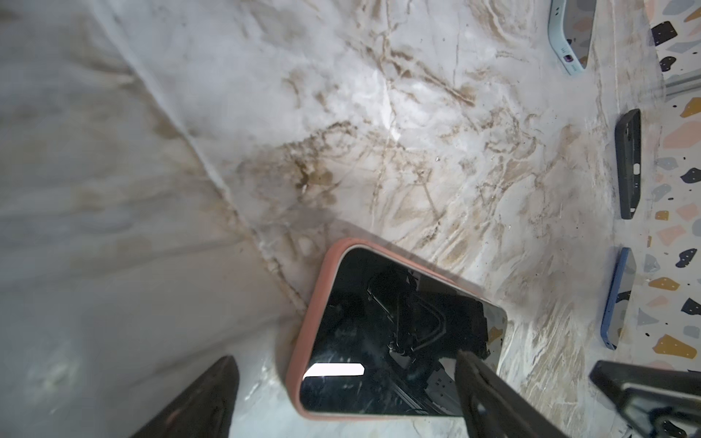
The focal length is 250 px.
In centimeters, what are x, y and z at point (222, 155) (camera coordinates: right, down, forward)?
(-4.6, -2.6, 9.2)

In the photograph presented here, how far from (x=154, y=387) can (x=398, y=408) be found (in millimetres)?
108

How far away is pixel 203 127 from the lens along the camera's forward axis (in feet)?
0.290

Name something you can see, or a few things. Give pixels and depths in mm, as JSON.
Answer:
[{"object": "black case", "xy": [628, 162], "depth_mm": 373}, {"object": "salmon-pink phone case", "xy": [311, 322], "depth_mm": 104}, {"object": "pale blue case", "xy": [569, 34], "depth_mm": 225}]

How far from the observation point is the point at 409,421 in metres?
0.154

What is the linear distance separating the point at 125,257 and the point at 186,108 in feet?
0.165

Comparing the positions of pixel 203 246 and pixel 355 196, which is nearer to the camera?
pixel 203 246

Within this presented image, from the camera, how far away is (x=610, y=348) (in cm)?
38.7

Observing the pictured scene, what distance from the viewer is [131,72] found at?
7.7 cm

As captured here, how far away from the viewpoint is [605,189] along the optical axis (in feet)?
1.124

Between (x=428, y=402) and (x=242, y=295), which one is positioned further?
(x=428, y=402)

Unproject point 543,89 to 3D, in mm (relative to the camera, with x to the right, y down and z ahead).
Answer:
(183, -121, 227)

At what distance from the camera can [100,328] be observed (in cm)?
7.7

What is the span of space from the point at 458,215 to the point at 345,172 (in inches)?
3.67

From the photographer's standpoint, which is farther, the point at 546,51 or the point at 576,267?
the point at 576,267

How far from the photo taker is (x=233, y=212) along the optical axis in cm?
9.5

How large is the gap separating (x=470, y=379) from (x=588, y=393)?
442mm

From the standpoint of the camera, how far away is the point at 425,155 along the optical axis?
0.489 ft
